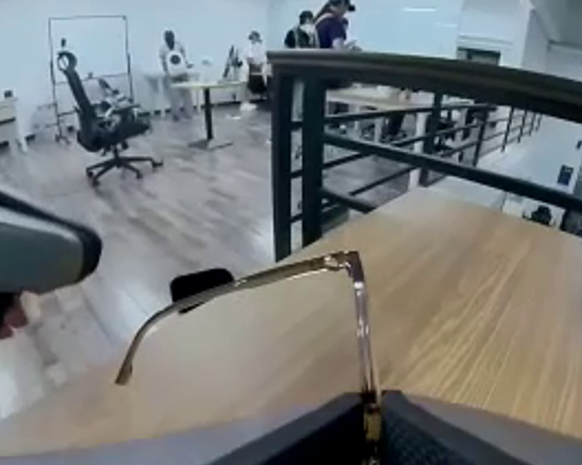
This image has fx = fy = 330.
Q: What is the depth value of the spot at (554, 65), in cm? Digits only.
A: 415.9
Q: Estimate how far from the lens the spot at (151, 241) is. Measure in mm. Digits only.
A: 1981
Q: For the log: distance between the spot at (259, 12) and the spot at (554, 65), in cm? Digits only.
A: 517.1
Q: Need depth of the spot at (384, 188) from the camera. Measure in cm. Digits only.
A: 192.4
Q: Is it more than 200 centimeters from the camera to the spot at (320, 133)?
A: no
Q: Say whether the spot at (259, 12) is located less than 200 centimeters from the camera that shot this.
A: no
